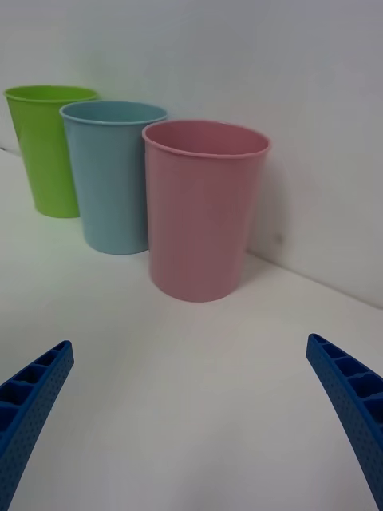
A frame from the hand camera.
### How long does the pink bin measure from end to end?
A: 26.6 centimetres
B: 50.4 centimetres
C: 95.7 centimetres
D: 14.0 centimetres
A

### Give your best guess for how wide the pink bin is.
A: 14.4 centimetres
B: 50.0 centimetres
C: 26.8 centimetres
A

### Depth estimate for the pink bin, please.
A: 20.2 centimetres
B: 5.2 centimetres
C: 10.2 centimetres
D: 39.9 centimetres
D

